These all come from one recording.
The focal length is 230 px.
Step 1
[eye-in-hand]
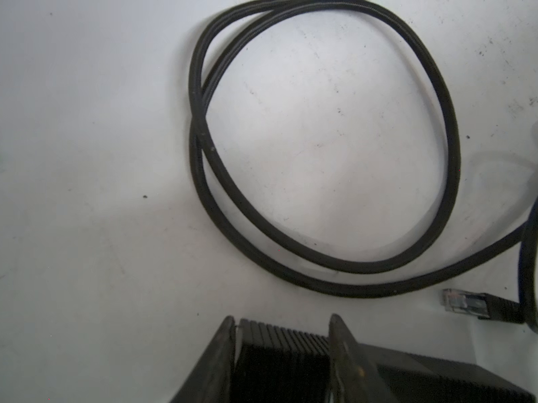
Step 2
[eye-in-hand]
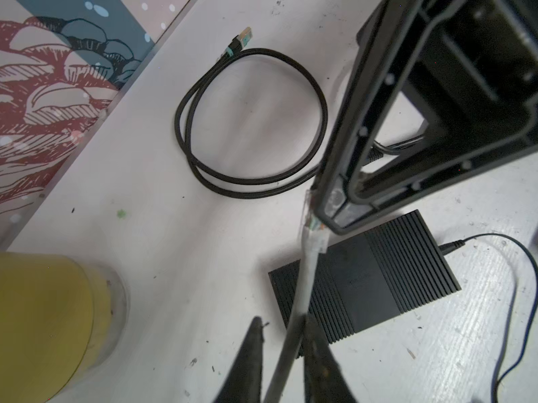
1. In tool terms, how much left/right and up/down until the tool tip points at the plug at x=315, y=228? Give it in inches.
0.6 inches right and 1.5 inches up in the tool frame.
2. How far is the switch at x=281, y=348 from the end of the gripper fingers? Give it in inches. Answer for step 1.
Roughly 0.4 inches.
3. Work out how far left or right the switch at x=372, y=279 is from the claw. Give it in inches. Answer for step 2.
Estimate: 3.0 inches right.
